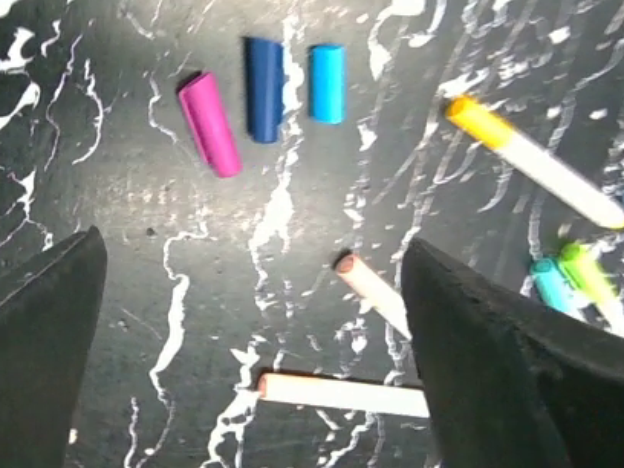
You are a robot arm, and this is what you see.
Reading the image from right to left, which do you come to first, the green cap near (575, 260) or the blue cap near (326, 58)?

the green cap

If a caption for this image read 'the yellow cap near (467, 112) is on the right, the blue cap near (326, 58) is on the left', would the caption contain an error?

no

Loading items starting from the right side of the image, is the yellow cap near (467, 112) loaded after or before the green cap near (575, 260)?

after

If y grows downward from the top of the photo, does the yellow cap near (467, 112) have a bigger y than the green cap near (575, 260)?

no

